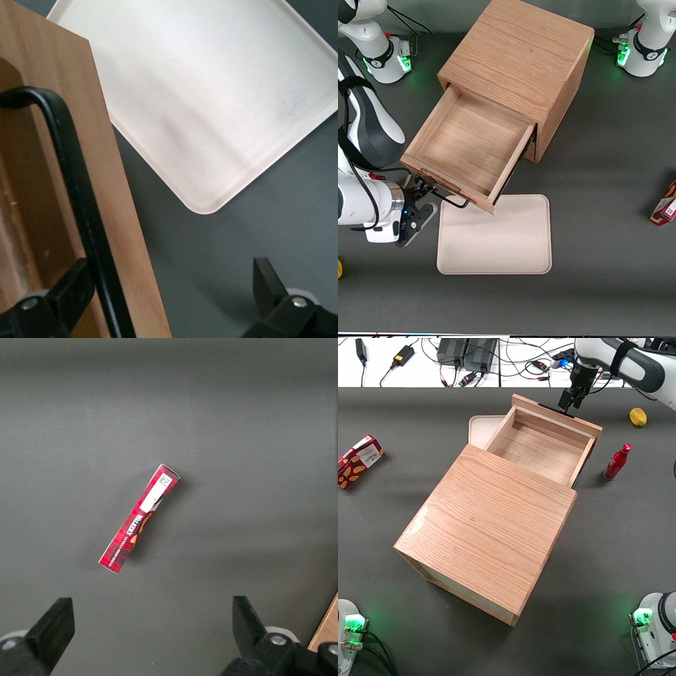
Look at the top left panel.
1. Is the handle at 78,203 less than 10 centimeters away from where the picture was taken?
No
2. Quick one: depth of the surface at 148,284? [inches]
About 8.8 inches.
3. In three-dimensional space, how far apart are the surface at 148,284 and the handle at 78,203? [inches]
Looks like 4.6 inches.
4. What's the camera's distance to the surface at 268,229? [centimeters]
Approximately 37.0 centimeters.
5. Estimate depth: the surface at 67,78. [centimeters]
It's 20.1 centimeters away.
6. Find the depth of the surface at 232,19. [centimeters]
Its depth is about 33.7 centimeters.
